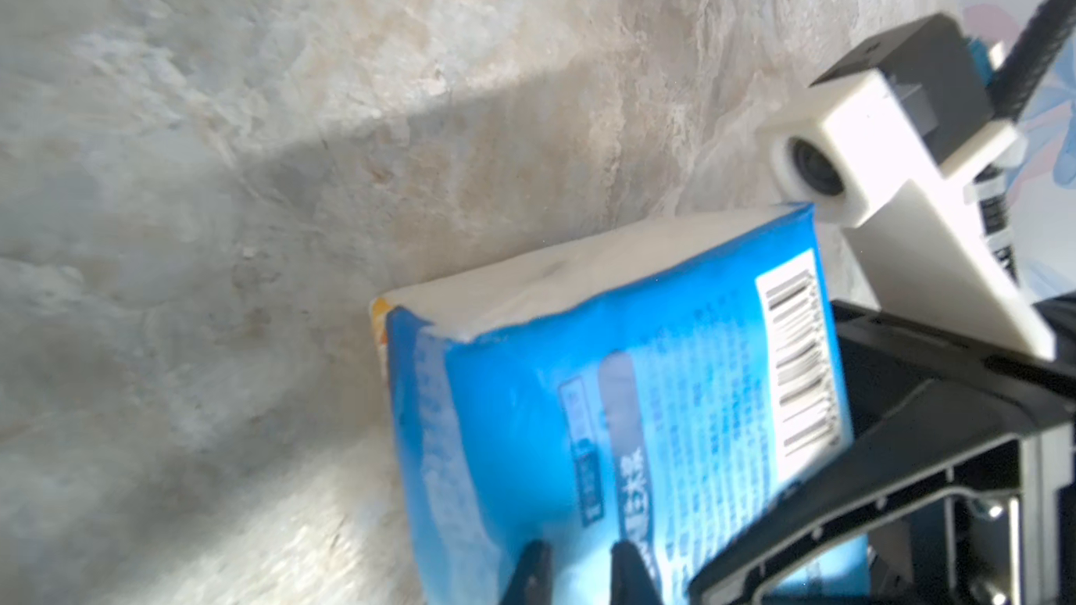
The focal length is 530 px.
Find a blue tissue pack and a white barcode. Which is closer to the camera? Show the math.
Blue tissue pack: pixel (616, 378), depth ~ 9.2 cm
White barcode: pixel (804, 384), depth ~ 11.5 cm
Comparison: 9.2 < 11.5
Closer: blue tissue pack
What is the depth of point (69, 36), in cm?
9.4
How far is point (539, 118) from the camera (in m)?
0.159
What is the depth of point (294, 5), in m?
0.116
